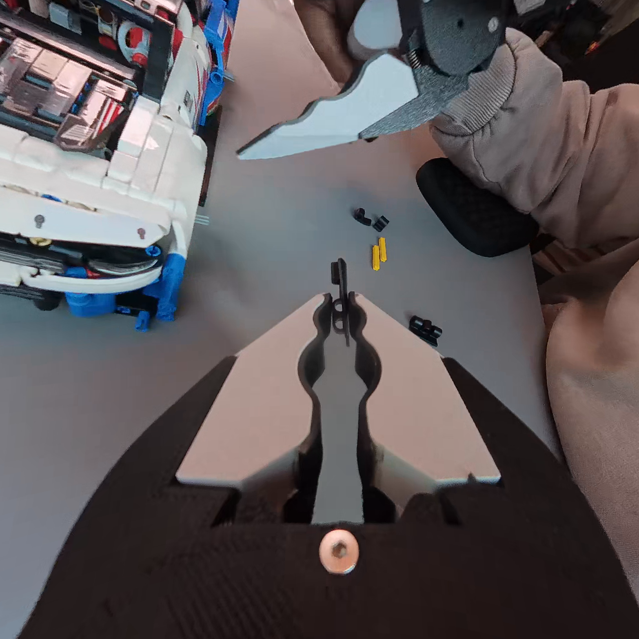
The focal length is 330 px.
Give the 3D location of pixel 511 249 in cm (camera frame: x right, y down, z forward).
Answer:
(21.8, -7.8, 35.6)

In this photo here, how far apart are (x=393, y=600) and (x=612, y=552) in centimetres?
3.9

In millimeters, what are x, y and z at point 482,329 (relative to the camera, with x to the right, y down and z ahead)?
(140, 9, 269)

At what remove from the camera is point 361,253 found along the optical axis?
0.813 feet

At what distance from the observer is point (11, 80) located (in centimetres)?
12.7

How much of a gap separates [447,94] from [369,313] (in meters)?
0.15

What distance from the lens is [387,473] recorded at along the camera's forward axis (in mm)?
68

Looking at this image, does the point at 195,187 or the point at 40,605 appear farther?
the point at 195,187

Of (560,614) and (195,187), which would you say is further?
(195,187)

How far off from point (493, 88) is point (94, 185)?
0.29 m

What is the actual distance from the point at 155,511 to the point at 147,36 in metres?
0.21

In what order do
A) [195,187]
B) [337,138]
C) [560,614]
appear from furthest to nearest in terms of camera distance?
[337,138]
[195,187]
[560,614]

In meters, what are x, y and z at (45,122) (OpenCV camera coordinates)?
(-0.096, -0.070, 0.125)

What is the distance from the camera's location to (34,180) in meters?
0.12

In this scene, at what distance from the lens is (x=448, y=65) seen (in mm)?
171

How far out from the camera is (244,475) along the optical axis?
65 millimetres

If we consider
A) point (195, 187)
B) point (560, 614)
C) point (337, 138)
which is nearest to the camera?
point (560, 614)

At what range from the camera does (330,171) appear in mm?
282

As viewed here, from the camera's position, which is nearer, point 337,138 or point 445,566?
point 445,566

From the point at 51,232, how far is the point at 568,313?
0.39 meters

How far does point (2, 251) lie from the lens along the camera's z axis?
0.11m

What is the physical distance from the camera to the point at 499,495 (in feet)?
0.19

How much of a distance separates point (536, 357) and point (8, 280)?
0.35 metres
